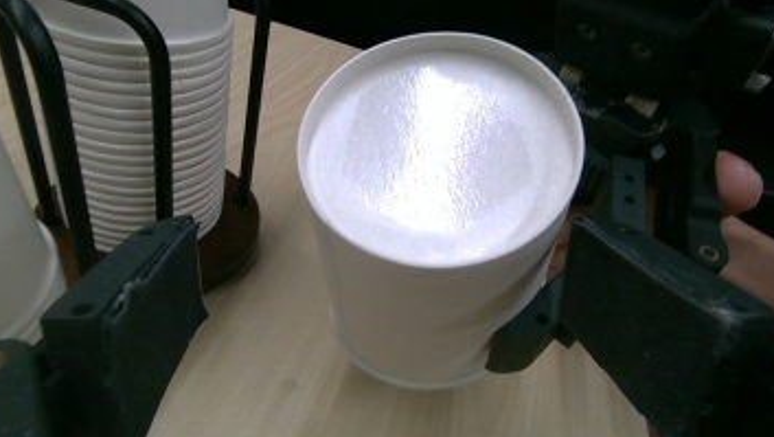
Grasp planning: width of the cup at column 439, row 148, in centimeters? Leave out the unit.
4.5

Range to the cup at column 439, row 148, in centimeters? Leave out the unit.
9.3

